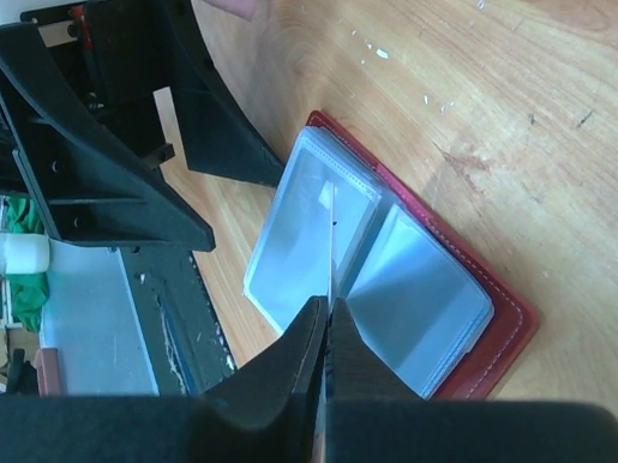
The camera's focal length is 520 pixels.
1. Compared with the spot at [196, 338], is the spot at [491, 119] closer to the camera?
yes
2. Find which of the spot at [475, 203] and the spot at [88, 85] lies farther from the camera.
the spot at [88, 85]
3. What's the distance from my viewpoint to the spot at [219, 302]? No need to be exact.
approximately 36 centimetres
4. Guess how far the spot at [267, 229] is from the lens. No need to be exact.
approximately 27 centimetres
